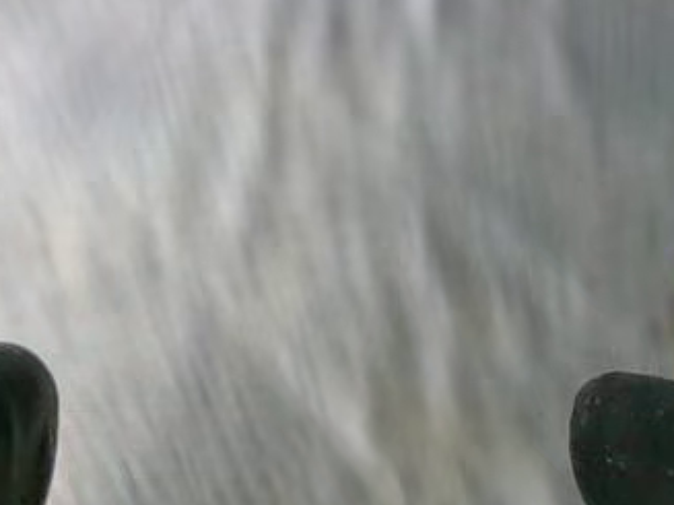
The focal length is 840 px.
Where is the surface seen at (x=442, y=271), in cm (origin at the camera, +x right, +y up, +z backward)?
(3.6, -0.7, -29.0)

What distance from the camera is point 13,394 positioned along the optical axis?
8.4cm

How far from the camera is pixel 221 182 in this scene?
314 millimetres

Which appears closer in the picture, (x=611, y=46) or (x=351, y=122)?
(x=351, y=122)

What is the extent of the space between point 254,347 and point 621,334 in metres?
0.12

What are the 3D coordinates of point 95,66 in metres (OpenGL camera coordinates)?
(-0.106, 0.081, -0.371)

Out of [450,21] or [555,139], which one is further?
[450,21]

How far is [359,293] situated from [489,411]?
0.193 ft

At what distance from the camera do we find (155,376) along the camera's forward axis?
9.31 inches

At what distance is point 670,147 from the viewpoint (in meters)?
0.38

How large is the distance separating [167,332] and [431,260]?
9.6 centimetres

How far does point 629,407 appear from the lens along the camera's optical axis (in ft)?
0.31

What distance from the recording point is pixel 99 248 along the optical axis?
0.28 metres

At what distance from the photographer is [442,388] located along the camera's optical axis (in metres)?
0.25

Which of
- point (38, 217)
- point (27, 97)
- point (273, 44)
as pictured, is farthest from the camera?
point (273, 44)

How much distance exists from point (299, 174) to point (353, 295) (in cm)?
7.0

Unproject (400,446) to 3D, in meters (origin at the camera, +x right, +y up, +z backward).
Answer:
(0.018, -0.054, -0.228)

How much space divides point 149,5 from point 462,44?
0.16 metres

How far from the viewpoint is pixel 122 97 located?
0.35m

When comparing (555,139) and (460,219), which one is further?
(555,139)

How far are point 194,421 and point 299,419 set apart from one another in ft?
0.10

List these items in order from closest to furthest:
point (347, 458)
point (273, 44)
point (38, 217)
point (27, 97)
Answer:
point (347, 458), point (38, 217), point (27, 97), point (273, 44)

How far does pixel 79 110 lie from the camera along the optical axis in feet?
1.12
